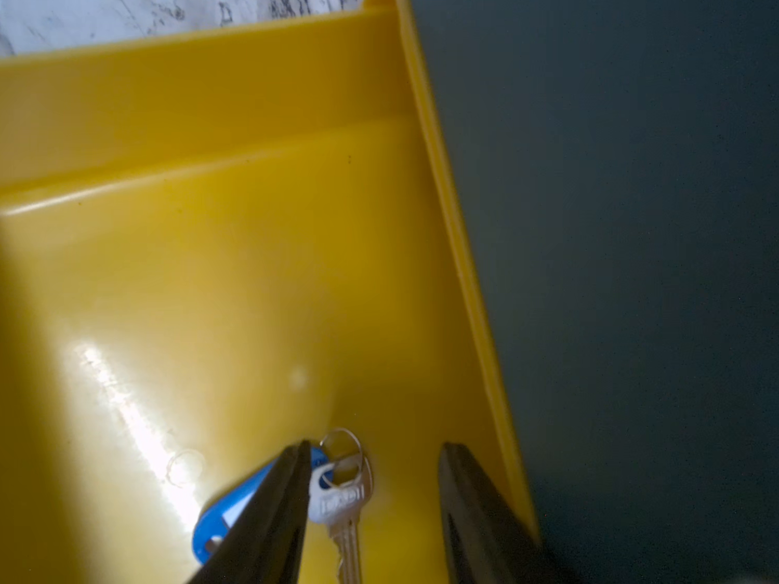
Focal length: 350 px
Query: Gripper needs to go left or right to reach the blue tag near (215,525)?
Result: left
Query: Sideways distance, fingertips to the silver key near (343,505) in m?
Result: left 0.009
